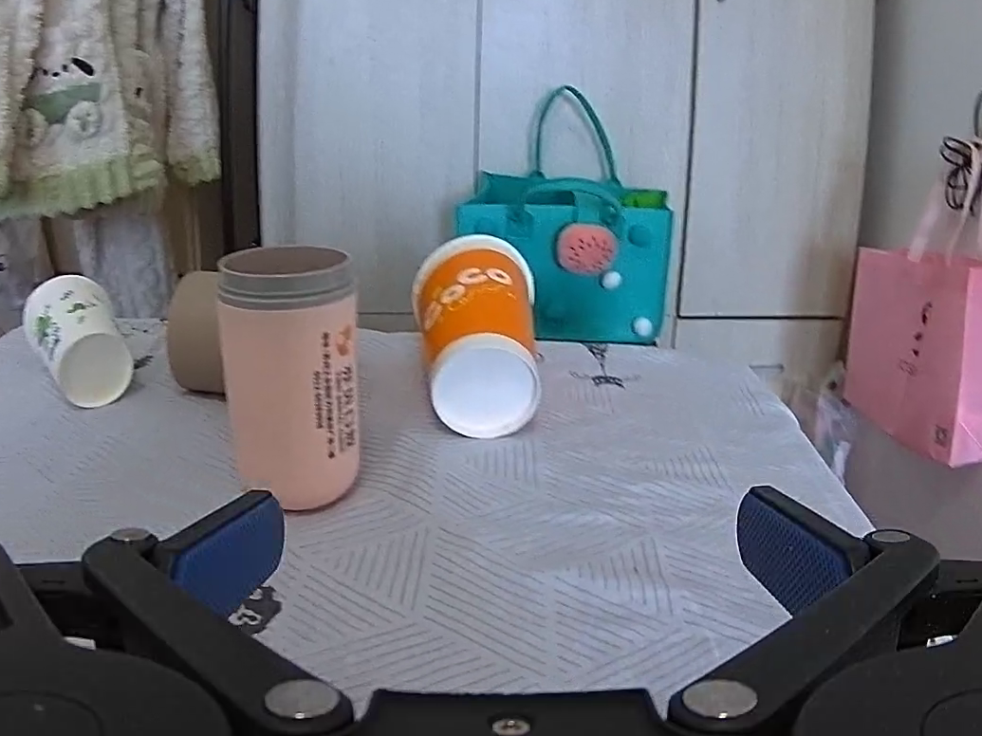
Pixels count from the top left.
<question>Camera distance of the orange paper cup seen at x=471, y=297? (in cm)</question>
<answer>41.7</answer>
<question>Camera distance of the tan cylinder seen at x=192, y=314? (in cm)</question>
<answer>38.5</answer>
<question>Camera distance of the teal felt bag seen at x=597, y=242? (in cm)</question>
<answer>92.3</answer>
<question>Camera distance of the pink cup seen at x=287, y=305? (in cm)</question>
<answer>27.2</answer>
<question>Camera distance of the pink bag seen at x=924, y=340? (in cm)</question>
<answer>85.9</answer>
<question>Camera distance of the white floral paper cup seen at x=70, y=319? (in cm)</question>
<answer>38.1</answer>
